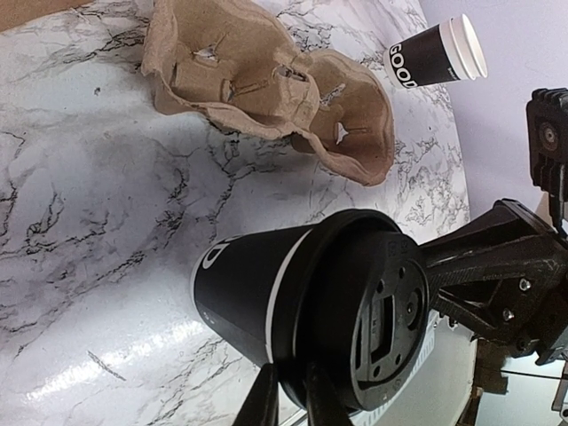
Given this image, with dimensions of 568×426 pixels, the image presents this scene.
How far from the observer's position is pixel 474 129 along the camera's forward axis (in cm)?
58.5

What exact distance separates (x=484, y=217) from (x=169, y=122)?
20.1 centimetres

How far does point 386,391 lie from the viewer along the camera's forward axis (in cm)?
10.4

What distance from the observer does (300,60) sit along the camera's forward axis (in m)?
0.200

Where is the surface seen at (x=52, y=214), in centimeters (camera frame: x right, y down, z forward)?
(-12.4, -0.2, 12.4)

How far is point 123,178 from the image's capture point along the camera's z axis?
0.497 feet

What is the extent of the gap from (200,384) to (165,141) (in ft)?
0.524

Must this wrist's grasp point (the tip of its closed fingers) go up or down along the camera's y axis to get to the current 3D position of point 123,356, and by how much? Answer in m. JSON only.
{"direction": "down", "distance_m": 0.027}

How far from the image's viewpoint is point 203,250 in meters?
0.184

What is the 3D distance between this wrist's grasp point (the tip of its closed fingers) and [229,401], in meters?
0.133

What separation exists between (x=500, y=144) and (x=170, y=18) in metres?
0.690

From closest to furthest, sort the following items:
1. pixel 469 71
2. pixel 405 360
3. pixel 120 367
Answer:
pixel 405 360
pixel 120 367
pixel 469 71

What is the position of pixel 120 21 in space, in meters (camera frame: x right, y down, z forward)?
(-0.109, -0.127, 0.143)

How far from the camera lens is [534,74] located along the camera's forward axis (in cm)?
45.0

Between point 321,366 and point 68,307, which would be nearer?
point 321,366

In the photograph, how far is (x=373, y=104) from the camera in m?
0.252

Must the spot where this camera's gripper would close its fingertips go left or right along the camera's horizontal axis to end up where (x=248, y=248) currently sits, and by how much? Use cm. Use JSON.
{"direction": "left", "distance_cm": 2.0}

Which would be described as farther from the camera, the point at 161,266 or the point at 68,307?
the point at 161,266

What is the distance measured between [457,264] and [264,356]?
0.100m

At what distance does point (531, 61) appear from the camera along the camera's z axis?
44.6cm

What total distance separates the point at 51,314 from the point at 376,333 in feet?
0.522

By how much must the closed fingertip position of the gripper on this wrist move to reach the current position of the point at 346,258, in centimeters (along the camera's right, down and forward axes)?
(1.8, -4.0, 0.5)

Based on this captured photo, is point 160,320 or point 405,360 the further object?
point 160,320

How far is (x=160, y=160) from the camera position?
0.167 m

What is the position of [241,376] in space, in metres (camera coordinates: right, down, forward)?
(-0.035, 0.116, 0.197)

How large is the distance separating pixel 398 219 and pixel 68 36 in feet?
1.208

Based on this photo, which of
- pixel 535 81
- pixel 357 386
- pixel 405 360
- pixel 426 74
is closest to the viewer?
pixel 357 386
